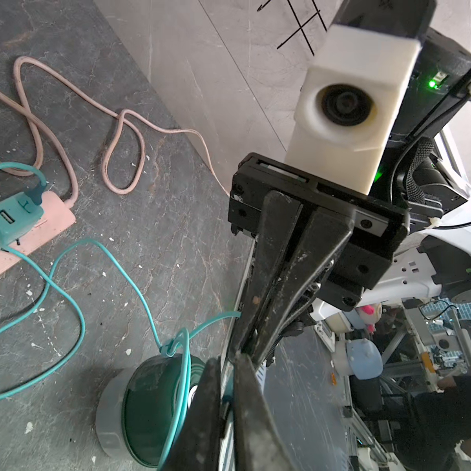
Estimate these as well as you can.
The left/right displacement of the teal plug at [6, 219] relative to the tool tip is 18.2 centimetres to the left.
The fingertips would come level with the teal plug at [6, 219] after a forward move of 13.4 centimetres.
